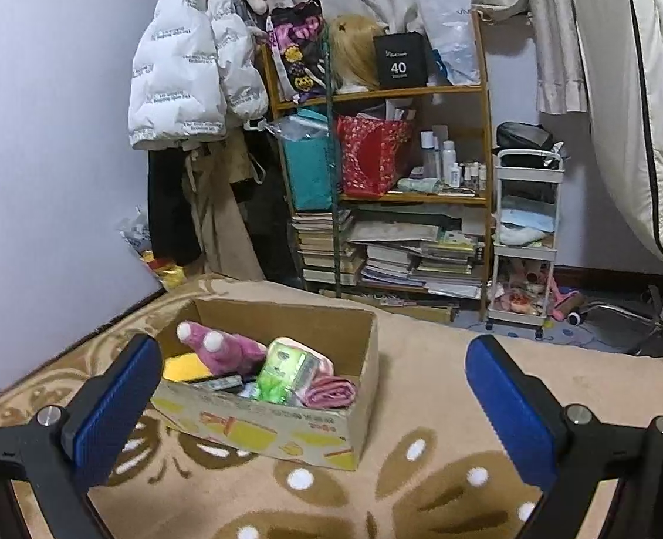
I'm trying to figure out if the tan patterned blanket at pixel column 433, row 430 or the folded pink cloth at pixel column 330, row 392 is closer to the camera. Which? the folded pink cloth
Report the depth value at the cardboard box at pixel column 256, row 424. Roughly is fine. 324 millimetres
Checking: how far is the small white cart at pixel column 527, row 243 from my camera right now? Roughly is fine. 937 millimetres
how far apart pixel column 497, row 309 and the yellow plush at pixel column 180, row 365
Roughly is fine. 998 millimetres
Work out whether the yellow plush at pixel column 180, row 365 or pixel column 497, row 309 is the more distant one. pixel column 497, row 309
